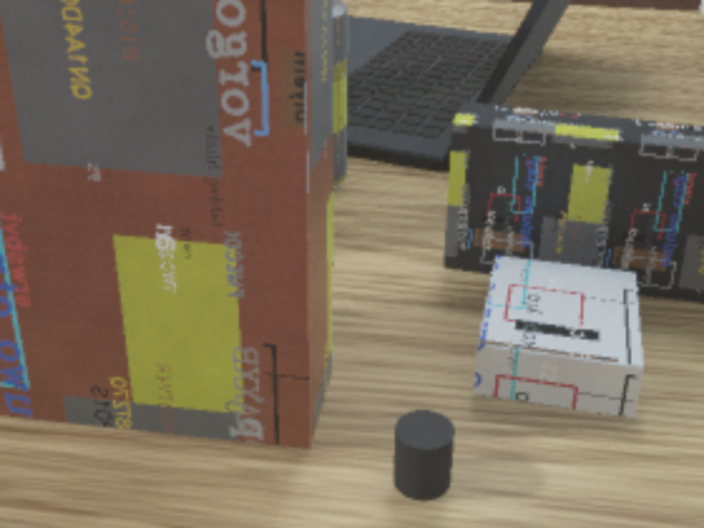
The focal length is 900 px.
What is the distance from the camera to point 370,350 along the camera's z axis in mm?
438

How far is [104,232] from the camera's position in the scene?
0.340 metres

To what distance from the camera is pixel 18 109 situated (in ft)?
1.048

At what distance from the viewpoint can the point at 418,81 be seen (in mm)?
749

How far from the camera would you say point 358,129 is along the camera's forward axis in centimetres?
65.5

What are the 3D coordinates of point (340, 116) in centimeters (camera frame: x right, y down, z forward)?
(-0.7, -9.3, 56.6)

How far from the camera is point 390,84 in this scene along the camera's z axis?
2.432ft

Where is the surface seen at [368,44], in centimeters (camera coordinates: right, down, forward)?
(1.5, -21.0, 84.6)

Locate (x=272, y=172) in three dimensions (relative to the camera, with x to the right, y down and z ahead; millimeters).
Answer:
(-28, -32, 316)

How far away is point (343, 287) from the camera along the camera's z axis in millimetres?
487

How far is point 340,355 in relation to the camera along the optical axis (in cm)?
43.4

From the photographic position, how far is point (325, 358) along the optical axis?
39.8 centimetres
